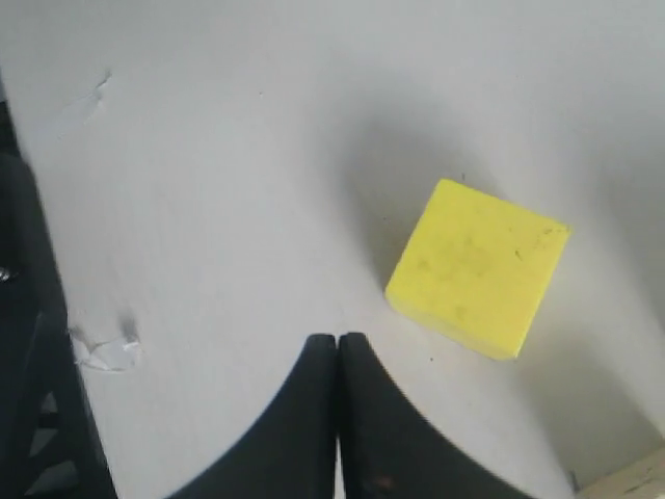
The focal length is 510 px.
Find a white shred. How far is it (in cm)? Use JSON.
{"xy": [104, 348], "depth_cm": 30.8}
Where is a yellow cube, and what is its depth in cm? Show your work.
Pixel: (478, 265)
Opposite edges: (408, 240), (543, 297)
Apparent size = √((543 − 408)² + (297 − 240)²) = 147 px
Physical size ≈ 5.9 cm
Depth = focal length × physical size ÷ apparent size = 510 × 5.9 ÷ 147 = 20.5 cm
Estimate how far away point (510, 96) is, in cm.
29.9
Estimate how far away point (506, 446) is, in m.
0.251
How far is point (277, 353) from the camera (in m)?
0.285
